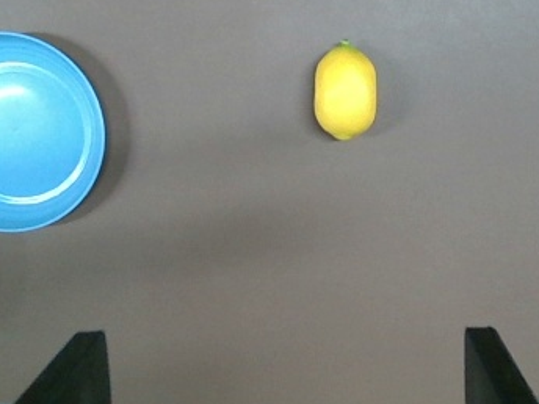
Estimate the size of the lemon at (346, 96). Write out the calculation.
Actual size ≈ 9.2 cm
Endpoints: (346, 41), (346, 140)
Apparent size = 140 − 41 = 99 px
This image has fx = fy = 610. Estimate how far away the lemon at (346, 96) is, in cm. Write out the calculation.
Distance = focal length × actual size / apparent size = 610 × 9.2 / 99 = 56.7 cm
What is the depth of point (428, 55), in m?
0.599
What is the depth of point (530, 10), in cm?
59.2
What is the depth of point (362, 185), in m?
0.613
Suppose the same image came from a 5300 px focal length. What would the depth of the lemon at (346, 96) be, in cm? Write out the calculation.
Distance = focal length × actual size / apparent size = 5300 × 9.2 / 99 = 492.5 cm
